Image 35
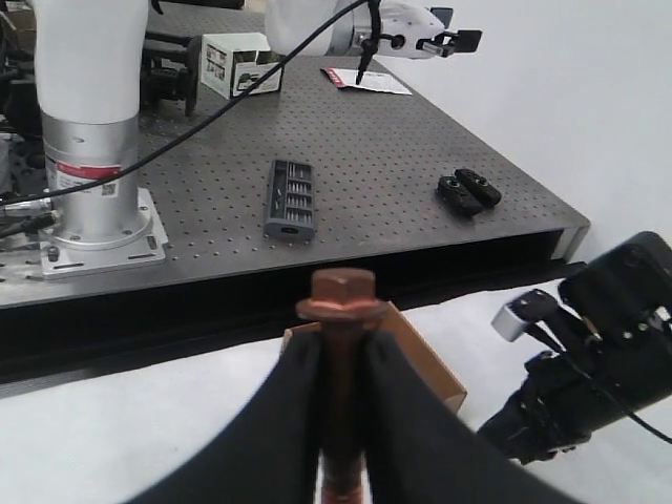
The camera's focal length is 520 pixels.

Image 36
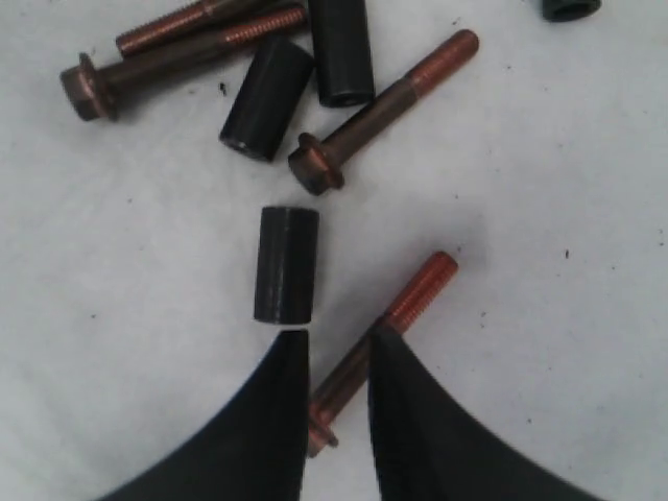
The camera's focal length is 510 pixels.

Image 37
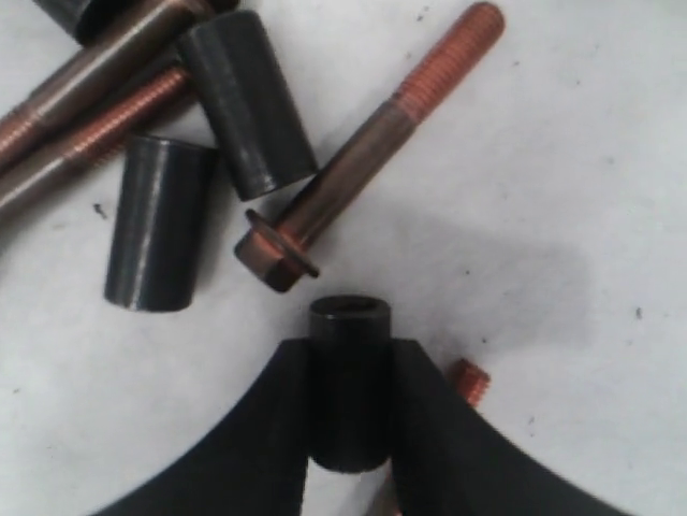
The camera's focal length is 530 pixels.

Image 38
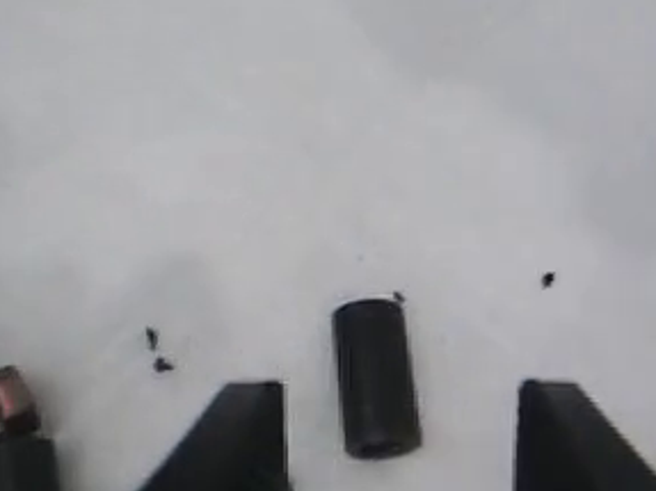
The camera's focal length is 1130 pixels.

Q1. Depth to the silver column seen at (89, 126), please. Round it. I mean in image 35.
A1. 51 centimeters.

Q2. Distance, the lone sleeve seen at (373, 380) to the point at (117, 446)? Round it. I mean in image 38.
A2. Just about 6 centimeters.

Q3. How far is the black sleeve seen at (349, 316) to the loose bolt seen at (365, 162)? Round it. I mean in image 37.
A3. Somewhere around 3 centimeters.

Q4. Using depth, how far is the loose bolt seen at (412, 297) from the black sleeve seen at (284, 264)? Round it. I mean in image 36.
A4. 4 centimeters or so.

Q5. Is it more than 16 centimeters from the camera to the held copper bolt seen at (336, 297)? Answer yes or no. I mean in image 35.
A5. No.

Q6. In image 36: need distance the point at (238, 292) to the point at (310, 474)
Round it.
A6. Just about 6 centimeters.

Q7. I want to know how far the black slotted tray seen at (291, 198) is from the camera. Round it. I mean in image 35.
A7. Depth: 73 centimeters.

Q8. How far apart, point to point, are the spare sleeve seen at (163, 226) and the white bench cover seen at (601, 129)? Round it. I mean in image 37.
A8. Estimated: 10 centimeters.

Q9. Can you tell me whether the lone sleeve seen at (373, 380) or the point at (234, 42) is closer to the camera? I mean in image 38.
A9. The lone sleeve seen at (373, 380), it seems.

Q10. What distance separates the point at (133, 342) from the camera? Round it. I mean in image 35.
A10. Around 57 centimeters.

